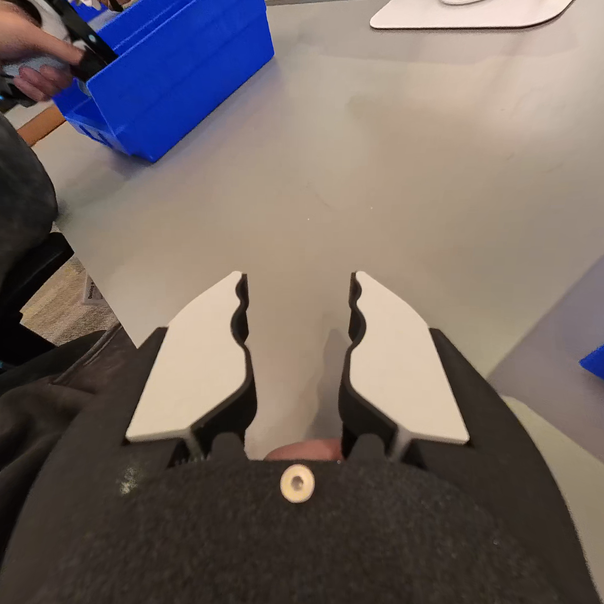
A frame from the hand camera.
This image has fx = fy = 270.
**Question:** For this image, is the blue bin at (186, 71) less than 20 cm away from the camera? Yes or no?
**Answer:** No.

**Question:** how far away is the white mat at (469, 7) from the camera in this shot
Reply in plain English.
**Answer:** 31.7 cm or so.

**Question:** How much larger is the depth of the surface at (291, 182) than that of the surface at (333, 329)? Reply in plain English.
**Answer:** It's 8.4 cm farther away.

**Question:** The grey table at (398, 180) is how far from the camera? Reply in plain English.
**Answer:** Depth: 23.2 cm.

